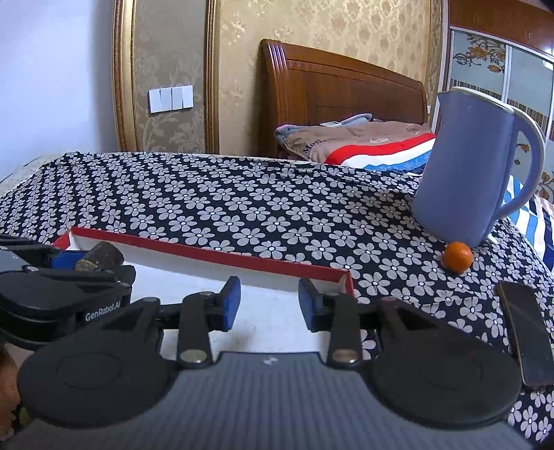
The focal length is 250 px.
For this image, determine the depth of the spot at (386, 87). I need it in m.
Approximately 1.521 m
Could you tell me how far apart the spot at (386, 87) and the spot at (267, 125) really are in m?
Approximately 1.057 m
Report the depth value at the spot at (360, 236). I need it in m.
Approximately 0.334 m
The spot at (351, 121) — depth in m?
Approximately 1.317 m
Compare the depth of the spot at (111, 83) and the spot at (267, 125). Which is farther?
The spot at (267, 125)
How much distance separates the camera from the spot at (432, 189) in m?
Approximately 0.347 m
